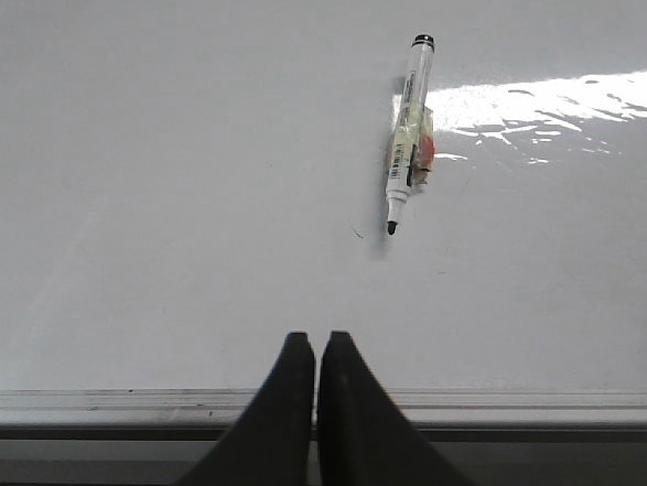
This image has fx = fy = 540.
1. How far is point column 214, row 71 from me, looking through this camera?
38.8 centimetres
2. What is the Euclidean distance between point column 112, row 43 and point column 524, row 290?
33.6 centimetres
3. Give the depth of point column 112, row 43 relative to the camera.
40.0 centimetres
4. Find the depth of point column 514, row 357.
31.5 centimetres
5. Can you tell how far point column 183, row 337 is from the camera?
32.3 centimetres
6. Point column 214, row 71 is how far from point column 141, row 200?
10.9 centimetres
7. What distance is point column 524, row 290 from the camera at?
32.6 centimetres
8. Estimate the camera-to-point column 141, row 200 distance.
35.4 centimetres
